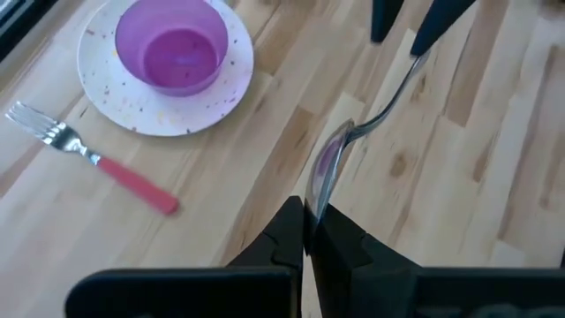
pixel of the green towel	No green towel visible
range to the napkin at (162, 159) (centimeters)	Napkin not found
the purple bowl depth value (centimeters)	34.4
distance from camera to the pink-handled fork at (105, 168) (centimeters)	30.5
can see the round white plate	Yes
